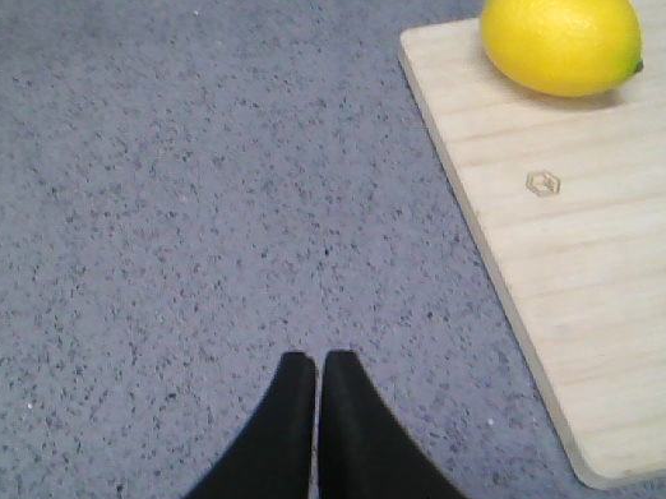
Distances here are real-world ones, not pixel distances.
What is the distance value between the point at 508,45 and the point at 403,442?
28.6 centimetres

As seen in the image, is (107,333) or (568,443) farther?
(107,333)

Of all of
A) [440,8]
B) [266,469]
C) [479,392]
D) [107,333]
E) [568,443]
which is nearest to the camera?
[266,469]

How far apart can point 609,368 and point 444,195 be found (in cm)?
11.9

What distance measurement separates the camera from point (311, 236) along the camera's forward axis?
32.6cm

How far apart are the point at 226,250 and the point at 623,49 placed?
0.221m

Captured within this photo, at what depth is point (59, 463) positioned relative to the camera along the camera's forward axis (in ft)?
0.873

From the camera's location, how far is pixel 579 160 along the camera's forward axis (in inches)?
12.78

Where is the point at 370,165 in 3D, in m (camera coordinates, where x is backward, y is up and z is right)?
(-0.351, 0.047, 0.021)

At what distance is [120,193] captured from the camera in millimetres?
346

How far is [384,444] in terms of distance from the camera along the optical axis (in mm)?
80

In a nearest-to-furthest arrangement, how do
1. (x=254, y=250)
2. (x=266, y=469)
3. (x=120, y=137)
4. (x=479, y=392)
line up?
(x=266, y=469) → (x=479, y=392) → (x=254, y=250) → (x=120, y=137)

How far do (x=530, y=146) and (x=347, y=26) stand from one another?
161 mm

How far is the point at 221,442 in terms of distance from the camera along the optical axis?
26.9 centimetres

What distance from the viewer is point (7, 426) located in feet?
0.901

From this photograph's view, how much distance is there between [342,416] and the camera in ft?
0.290

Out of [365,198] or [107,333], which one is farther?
[365,198]

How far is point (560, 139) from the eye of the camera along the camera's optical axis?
1.091 ft

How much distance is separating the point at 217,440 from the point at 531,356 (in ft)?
0.453

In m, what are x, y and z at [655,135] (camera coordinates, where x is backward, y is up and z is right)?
(-0.331, 0.059, 0.167)

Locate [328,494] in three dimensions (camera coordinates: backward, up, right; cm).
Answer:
(-9.1, -3.5, -0.1)

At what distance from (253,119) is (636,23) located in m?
0.211

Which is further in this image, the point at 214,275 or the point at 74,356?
the point at 214,275
